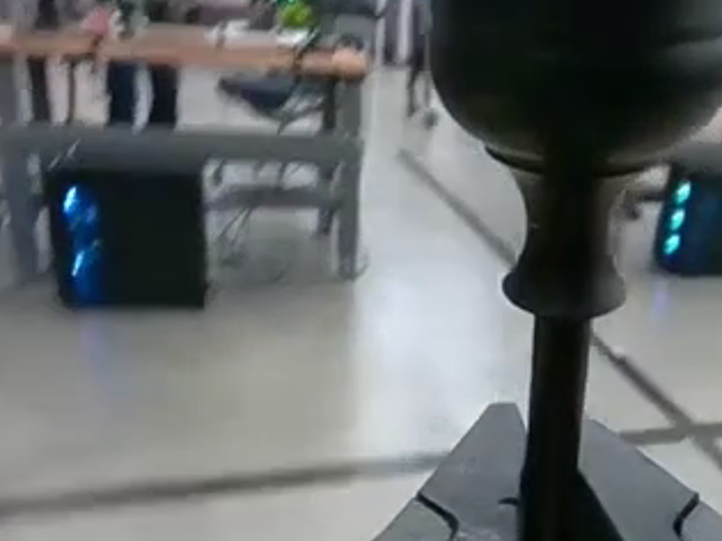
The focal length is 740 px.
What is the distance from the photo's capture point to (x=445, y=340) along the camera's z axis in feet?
8.340

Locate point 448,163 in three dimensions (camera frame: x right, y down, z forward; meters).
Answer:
(0.583, -0.693, 4.896)

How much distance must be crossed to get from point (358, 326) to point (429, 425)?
64.8 centimetres

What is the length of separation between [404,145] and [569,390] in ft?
17.154

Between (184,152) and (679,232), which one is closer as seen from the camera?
(184,152)

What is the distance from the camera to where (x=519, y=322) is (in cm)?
271.1

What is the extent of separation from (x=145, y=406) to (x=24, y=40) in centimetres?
128.1

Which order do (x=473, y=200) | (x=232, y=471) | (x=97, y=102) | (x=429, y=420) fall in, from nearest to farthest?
1. (x=232, y=471)
2. (x=429, y=420)
3. (x=97, y=102)
4. (x=473, y=200)

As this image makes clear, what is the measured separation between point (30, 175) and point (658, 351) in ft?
7.329

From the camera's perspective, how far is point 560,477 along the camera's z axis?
3.18 inches

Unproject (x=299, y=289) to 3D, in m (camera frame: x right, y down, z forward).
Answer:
(-0.225, 0.079, 2.899)

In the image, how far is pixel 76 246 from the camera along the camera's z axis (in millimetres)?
2586

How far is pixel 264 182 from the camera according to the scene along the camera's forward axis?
3144 mm

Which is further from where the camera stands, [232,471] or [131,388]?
[131,388]

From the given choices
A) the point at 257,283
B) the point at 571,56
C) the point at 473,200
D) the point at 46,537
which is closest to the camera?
the point at 571,56

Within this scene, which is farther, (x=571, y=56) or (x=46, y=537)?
(x=46, y=537)

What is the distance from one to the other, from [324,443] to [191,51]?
1367 millimetres

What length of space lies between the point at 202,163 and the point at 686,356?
70.21 inches

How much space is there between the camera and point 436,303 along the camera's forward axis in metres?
2.836

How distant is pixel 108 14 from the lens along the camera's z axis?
2.856 m

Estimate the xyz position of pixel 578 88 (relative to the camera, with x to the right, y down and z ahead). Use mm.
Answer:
(20, -17, 67)

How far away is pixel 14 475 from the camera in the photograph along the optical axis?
1.822 metres

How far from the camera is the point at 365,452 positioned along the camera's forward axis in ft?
6.304
